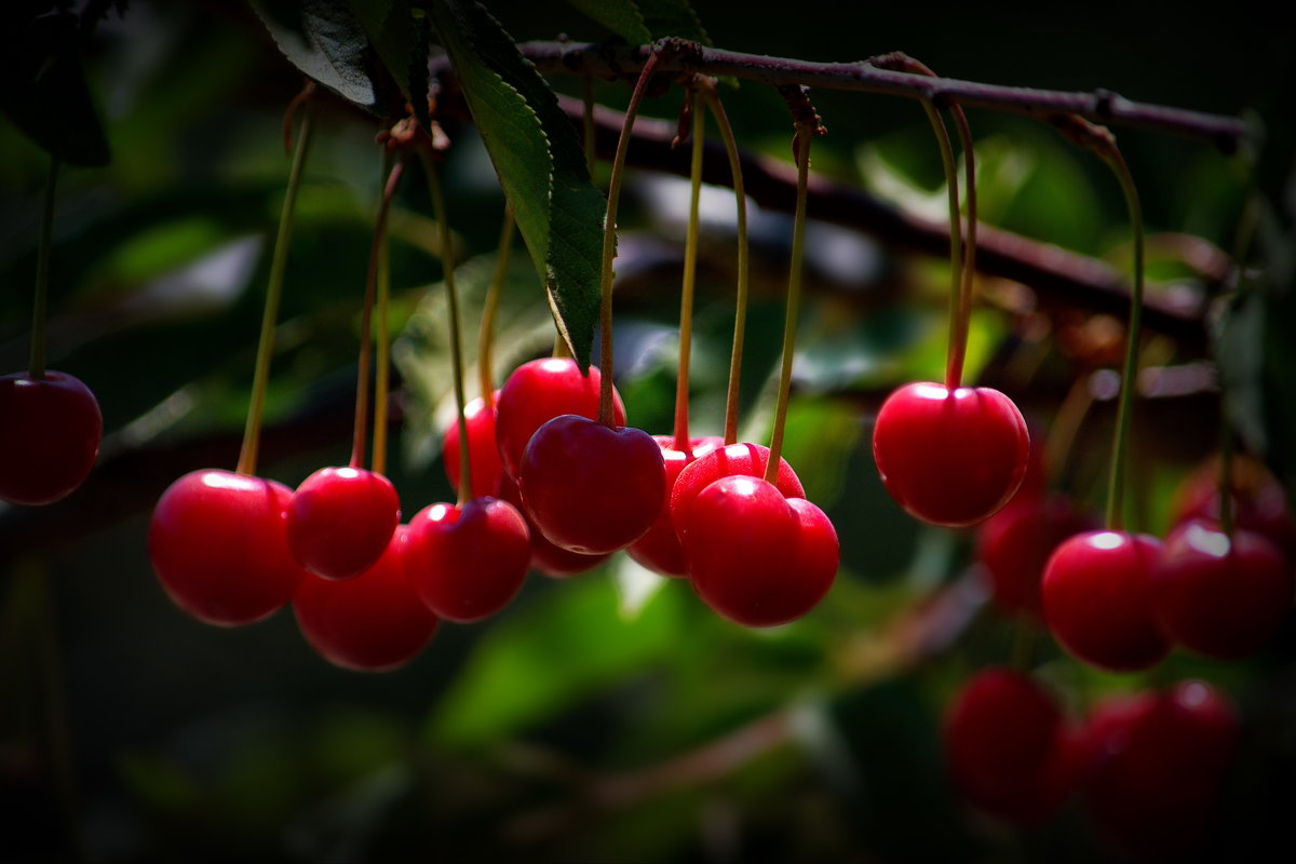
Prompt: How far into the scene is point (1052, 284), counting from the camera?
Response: 307 mm

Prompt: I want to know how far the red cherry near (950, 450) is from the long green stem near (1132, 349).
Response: 38 mm

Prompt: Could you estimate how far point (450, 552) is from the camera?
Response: 225 mm

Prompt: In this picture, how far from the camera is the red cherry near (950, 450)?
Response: 220 mm

